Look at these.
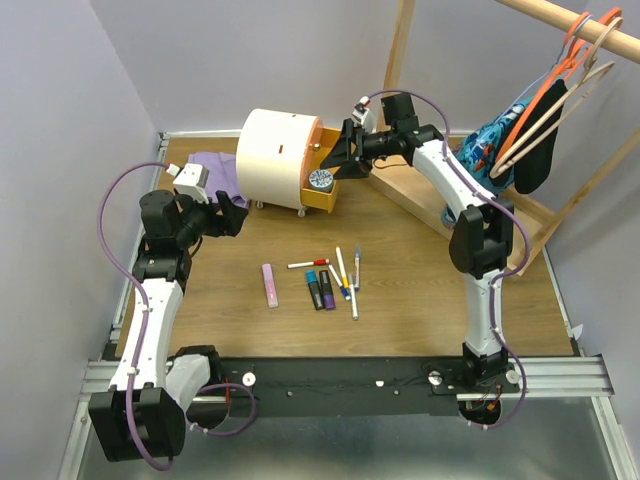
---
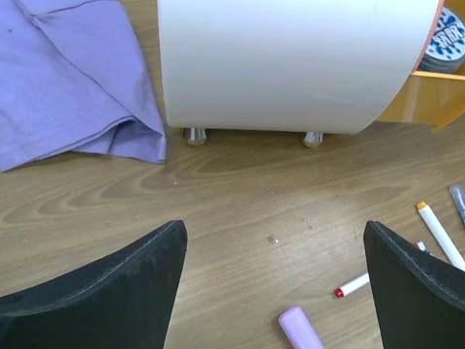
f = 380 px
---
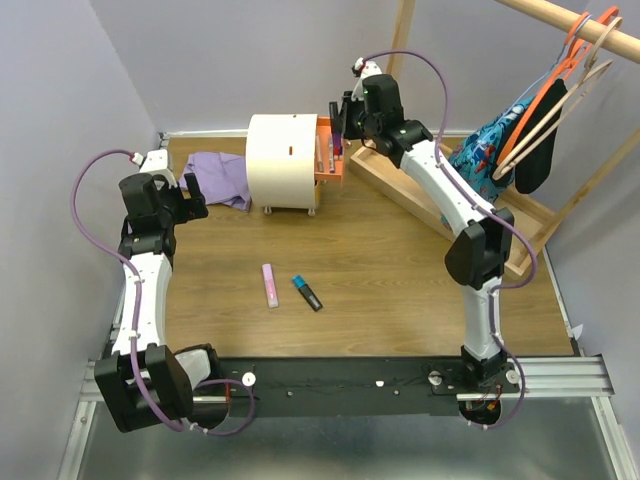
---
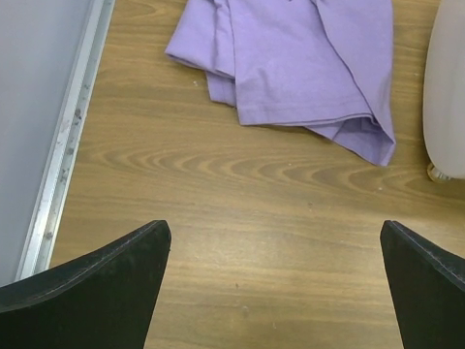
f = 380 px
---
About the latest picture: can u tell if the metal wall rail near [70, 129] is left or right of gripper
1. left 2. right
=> 1
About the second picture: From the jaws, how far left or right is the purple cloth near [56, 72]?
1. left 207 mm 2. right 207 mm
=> 1
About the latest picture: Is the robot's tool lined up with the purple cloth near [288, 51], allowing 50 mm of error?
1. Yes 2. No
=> 2
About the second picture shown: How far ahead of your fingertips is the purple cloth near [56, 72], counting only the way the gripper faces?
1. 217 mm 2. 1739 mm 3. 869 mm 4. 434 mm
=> 1
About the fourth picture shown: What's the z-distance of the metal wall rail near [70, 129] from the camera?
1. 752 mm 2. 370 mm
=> 2
